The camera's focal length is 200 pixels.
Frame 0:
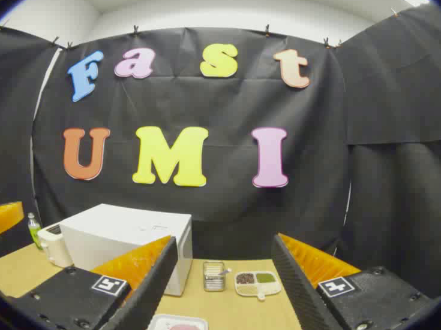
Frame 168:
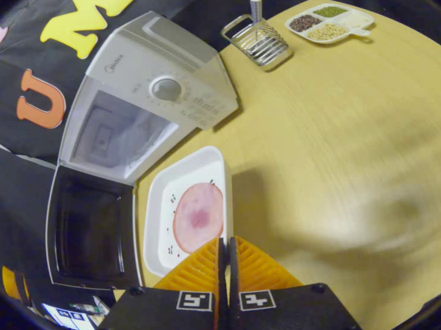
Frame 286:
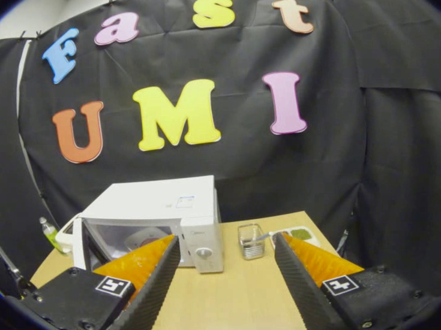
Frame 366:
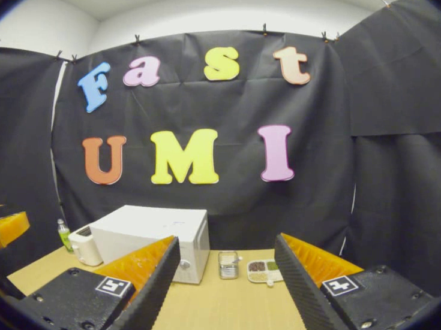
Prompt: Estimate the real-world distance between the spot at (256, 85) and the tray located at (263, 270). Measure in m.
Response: 0.951 m

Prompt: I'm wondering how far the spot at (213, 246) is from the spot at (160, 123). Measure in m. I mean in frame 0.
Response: 0.725 m

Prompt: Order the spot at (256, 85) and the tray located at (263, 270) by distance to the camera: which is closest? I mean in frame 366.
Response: The tray located at (263, 270)

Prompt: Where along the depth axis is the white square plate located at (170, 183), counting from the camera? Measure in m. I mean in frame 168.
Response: 0.274 m

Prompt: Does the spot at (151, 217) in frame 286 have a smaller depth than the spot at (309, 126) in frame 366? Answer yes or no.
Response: Yes

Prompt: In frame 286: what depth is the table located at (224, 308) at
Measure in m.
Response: 0.360 m

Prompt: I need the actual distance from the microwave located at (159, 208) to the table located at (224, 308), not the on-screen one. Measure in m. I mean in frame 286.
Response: 0.364 m

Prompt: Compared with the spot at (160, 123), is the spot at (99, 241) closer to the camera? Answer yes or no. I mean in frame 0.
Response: Yes

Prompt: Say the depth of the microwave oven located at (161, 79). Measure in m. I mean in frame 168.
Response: 0.215 m

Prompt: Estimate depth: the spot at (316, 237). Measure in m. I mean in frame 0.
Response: 0.837 m

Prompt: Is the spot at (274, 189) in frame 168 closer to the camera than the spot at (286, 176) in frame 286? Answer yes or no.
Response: Yes

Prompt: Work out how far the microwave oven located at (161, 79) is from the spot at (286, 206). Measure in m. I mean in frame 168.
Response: 0.236 m

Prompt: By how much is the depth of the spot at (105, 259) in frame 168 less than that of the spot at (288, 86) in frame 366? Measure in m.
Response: 0.532 m

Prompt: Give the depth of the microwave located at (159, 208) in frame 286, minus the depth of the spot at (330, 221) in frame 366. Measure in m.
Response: -0.374 m

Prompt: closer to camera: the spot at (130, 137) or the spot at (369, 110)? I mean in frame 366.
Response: The spot at (369, 110)

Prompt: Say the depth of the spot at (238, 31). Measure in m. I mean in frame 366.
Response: 0.852 m

